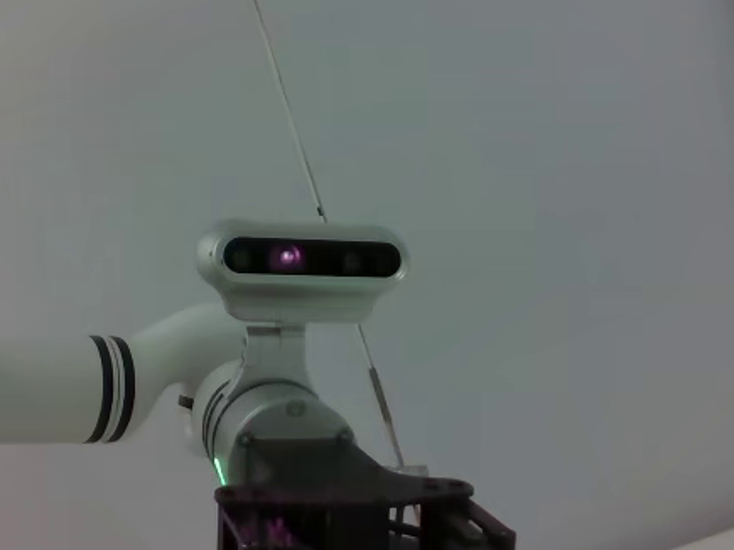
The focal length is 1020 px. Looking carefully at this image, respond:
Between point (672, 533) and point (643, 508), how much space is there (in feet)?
0.095

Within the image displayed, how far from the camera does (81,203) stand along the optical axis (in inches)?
25.60

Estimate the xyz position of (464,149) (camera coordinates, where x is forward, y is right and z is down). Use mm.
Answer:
(692, 66, -85)

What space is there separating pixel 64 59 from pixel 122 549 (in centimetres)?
31.8

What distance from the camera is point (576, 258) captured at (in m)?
0.713

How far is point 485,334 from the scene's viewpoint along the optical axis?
27.84 inches

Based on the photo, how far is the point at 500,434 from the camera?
715mm

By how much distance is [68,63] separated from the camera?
0.639 m

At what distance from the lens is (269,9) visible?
0.660 metres

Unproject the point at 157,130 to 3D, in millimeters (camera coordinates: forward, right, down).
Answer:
(654, -135, -93)

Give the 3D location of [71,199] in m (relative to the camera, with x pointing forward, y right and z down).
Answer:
(0.649, -0.189, -0.048)

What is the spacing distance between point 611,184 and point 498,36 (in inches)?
5.08

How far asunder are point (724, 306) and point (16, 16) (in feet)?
1.692

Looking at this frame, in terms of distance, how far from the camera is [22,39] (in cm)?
63.2

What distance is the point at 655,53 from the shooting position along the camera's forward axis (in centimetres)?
71.0

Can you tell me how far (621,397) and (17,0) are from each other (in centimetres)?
48.1

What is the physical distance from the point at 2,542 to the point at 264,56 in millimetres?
352

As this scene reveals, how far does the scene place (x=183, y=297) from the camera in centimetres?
67.1
